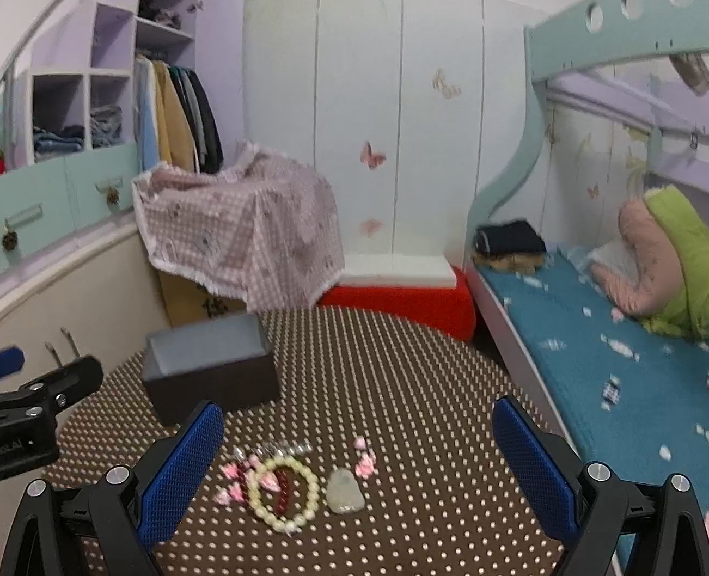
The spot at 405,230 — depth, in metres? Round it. Approximately 1.69 m.
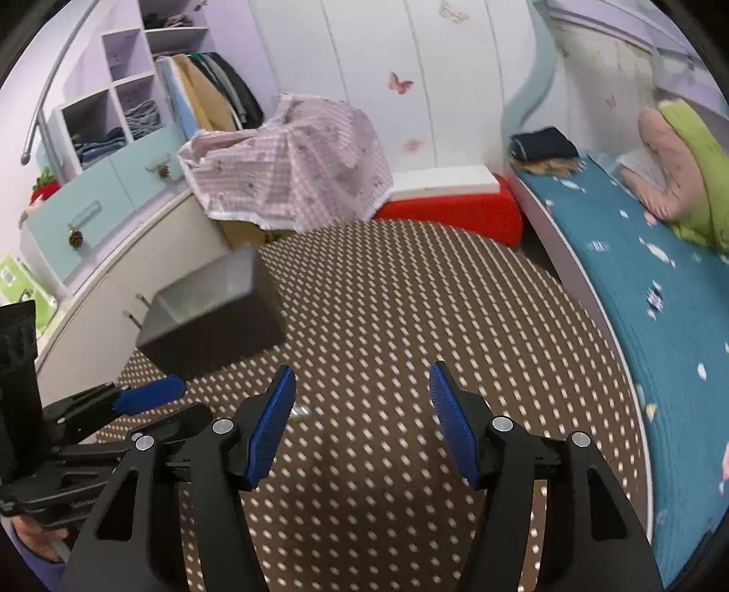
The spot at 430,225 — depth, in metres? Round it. Approximately 0.34 m.
